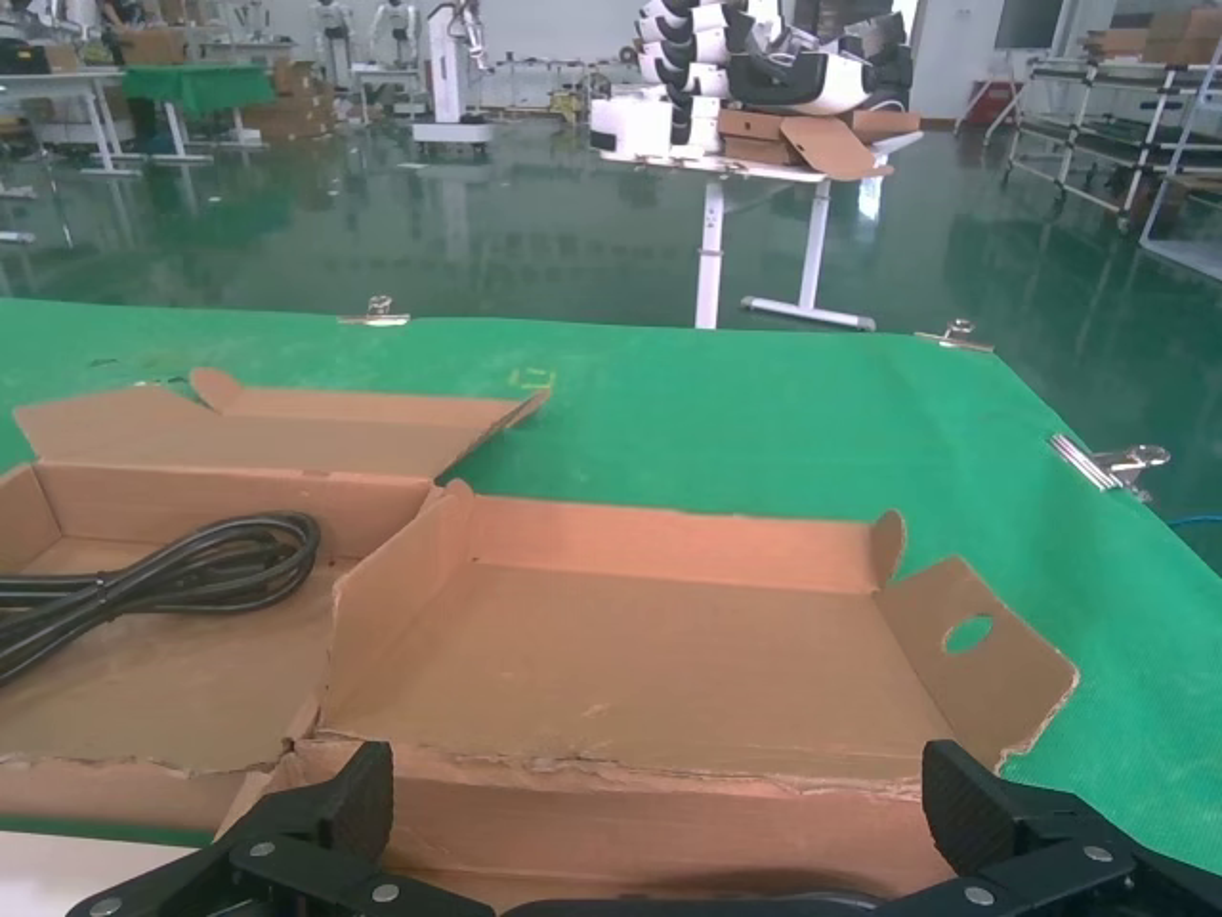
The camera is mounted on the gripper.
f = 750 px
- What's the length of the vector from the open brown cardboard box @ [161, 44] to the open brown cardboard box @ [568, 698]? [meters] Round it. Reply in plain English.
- From the open brown cardboard box @ [161, 44] to the open brown cardboard box @ [568, 698] it is 5.41m.
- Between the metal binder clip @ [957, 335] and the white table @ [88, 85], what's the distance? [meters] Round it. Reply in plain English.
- Going straight from the metal binder clip @ [957, 335] to the white table @ [88, 85] covers 4.97m.
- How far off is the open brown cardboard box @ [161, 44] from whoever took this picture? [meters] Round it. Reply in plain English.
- The open brown cardboard box @ [161, 44] appears at a camera distance of 4.30m.
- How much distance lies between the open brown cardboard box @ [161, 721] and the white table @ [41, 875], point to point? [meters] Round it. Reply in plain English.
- Measured in 3D, the distance from the open brown cardboard box @ [161, 721] to the white table @ [41, 875] is 0.07m.
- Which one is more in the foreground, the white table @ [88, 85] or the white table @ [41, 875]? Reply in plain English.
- The white table @ [88, 85] and the white table @ [41, 875] differ in depth, and the closer of them is the white table @ [41, 875].
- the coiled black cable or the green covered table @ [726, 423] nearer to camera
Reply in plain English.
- Between the green covered table @ [726, 423] and the coiled black cable, the nearer to the camera turns out to be the coiled black cable.
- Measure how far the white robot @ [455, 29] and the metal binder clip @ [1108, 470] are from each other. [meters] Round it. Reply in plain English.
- The estimated distance from the metal binder clip @ [1108, 470] to the white robot @ [455, 29] is 4.27m.
